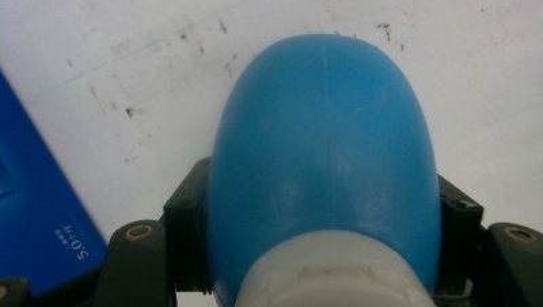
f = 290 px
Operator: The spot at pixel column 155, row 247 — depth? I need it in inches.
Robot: 2.6
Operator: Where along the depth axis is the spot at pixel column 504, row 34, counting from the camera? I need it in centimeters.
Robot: 22.0
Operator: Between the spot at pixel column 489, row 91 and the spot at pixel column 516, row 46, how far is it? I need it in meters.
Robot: 0.037
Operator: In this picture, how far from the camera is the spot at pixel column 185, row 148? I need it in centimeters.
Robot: 25.0
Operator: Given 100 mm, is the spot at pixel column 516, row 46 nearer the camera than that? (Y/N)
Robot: N
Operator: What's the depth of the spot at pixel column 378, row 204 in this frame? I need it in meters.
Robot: 0.069
